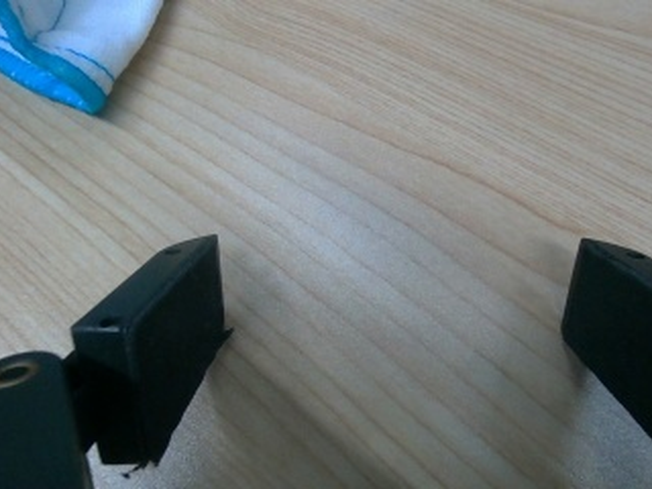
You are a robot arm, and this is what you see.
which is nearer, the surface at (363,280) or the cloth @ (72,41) the surface at (363,280)
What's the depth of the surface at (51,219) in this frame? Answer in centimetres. about 12 centimetres
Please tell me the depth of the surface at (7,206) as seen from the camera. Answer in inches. about 5 inches
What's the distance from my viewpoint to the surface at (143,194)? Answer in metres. about 0.12 metres
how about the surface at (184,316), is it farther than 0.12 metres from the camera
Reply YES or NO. NO
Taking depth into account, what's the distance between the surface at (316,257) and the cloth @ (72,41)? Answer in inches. about 4 inches
